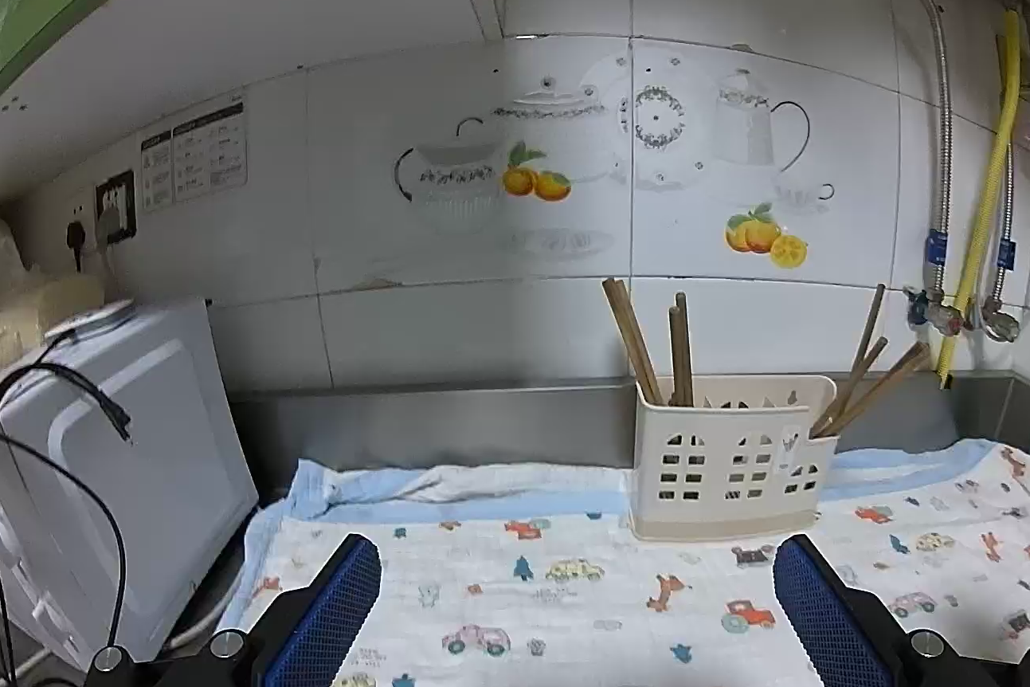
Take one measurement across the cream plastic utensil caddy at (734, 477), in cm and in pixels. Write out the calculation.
Real span ≈ 15.4 cm
Opposite edges: (733, 376), (735, 537)
Apparent span = √((735 − 733)² + (537 − 376)²) = 161 px
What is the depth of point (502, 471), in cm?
50.5
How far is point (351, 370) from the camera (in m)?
0.501
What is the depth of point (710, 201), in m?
0.458
